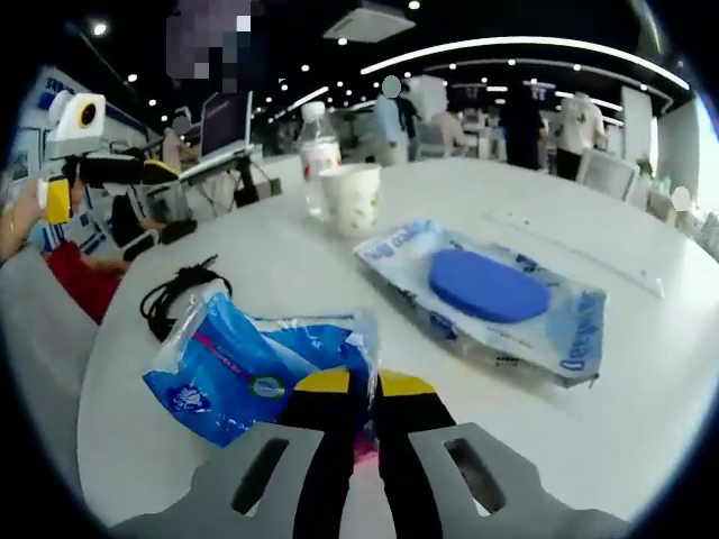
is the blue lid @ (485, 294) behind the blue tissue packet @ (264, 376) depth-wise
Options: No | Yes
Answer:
Yes
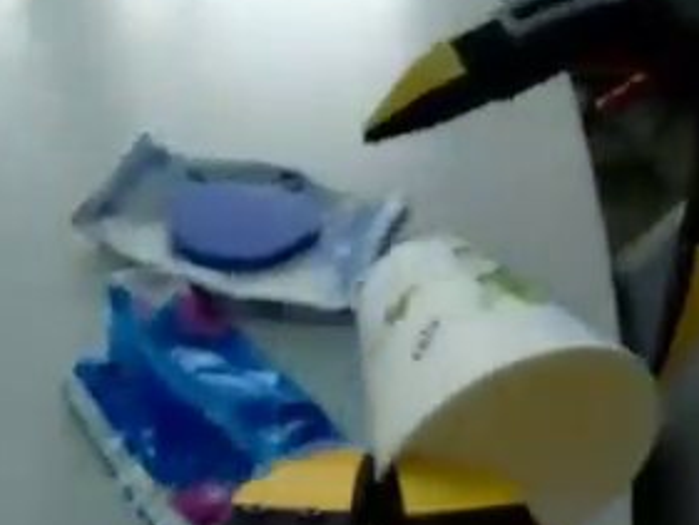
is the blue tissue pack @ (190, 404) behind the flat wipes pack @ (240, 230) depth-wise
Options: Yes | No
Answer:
No
